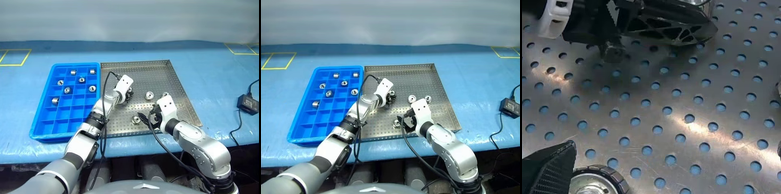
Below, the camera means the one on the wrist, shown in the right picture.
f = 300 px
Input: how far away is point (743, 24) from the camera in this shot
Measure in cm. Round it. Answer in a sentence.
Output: The depth of point (743, 24) is 24 cm.
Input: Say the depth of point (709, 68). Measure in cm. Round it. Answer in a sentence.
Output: The range from the camera to point (709, 68) is 22 cm.
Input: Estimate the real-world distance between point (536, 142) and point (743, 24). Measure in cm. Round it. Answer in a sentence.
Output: From point (536, 142) to point (743, 24) it is 18 cm.
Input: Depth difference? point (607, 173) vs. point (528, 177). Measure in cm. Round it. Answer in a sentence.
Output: From the camera, point (607, 173) is more distant than point (528, 177) by 8 cm.
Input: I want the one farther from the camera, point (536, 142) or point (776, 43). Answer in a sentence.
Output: Of point (536, 142) and point (776, 43), the more remote from the camera is point (776, 43).
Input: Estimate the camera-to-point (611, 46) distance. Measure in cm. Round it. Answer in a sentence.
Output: From the viewpoint of this photo, point (611, 46) is 17 cm away.
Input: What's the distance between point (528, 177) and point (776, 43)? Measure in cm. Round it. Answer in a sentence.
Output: Point (528, 177) and point (776, 43) sit about 21 cm from each other.
